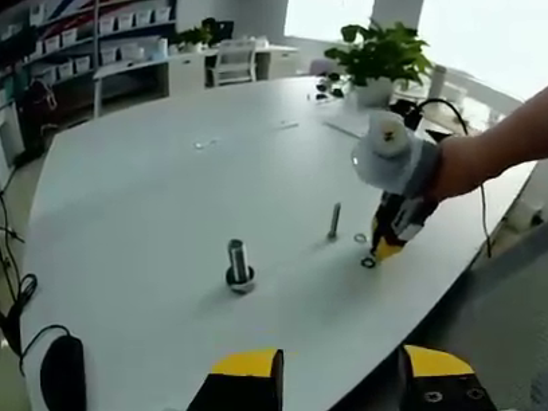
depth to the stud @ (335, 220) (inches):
15.4
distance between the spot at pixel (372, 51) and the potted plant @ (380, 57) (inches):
1.6
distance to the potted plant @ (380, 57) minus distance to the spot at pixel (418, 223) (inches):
26.0
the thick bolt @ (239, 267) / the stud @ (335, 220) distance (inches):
6.1
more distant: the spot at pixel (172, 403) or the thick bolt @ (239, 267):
thick bolt @ (239, 267)
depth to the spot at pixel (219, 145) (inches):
26.8
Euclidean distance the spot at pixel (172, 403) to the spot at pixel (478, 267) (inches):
17.6
